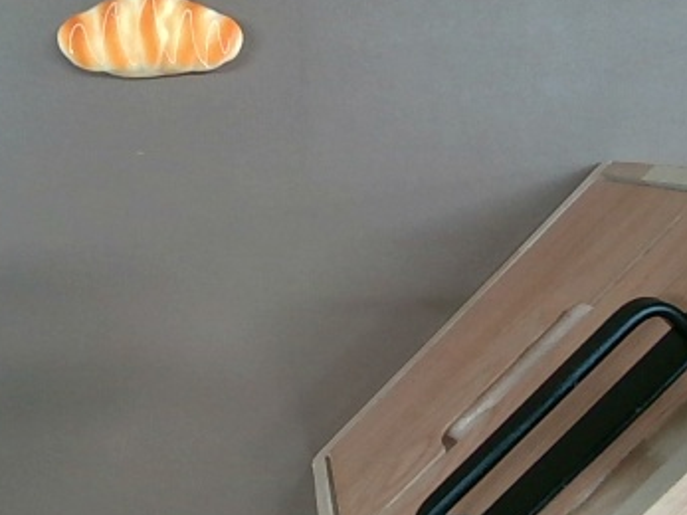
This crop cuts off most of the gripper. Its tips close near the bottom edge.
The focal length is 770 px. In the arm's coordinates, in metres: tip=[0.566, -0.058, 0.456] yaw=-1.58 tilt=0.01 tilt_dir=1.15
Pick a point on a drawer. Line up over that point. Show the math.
Drawer: at (493, 399)
Going straight down, the gripper lands at: (249, 228)
Offset right in the picture ≈ 0.143 m
Offset up in the picture ≈ -0.077 m
Picture right, in the arm's axes = (cos(yaw), sin(yaw)) = (cos(-1.58), sin(-1.58)) = (-0.009, -1.000)
Picture up, in the arm's axes = (-sin(yaw), cos(yaw)) = (1.000, -0.009)
Move = offset right × picture right + offset up × picture up = 0.143 × (-0.009, -1.000) + (-0.077) × (1.000, -0.009) = (-0.078, -0.142) m
New position = tip + move = (0.566, -0.058) + (-0.078, -0.142) = (0.488, -0.200) m
Length of the move = √((-0.078)² + (-0.142)²) = 0.162 m
Already lined up (within 0.02 m)? 0.162 ≥ 0.02, so no
